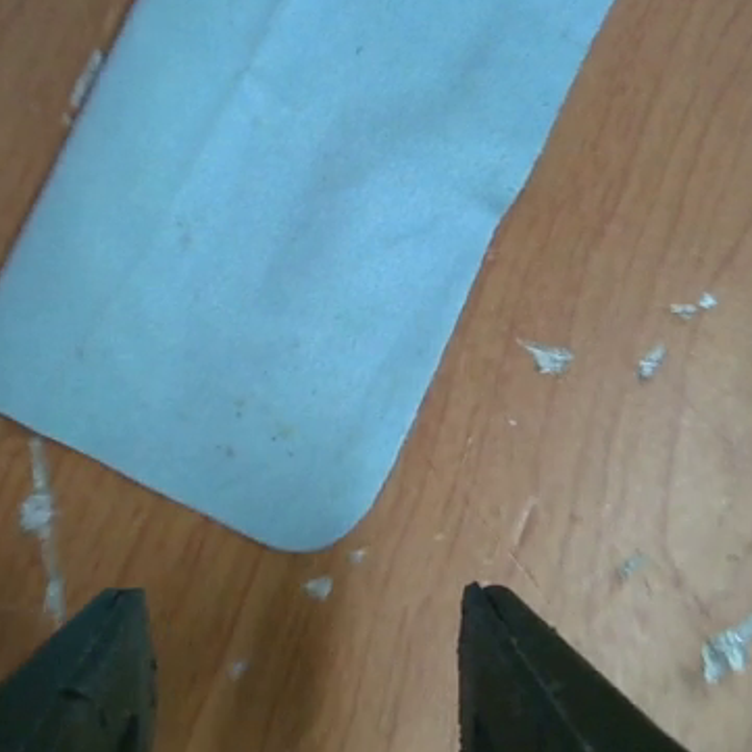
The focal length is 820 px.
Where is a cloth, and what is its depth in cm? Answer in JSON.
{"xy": [301, 190], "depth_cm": 13.7}
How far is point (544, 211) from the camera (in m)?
0.139
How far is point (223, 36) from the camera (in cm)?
14.1
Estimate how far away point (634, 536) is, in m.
0.130
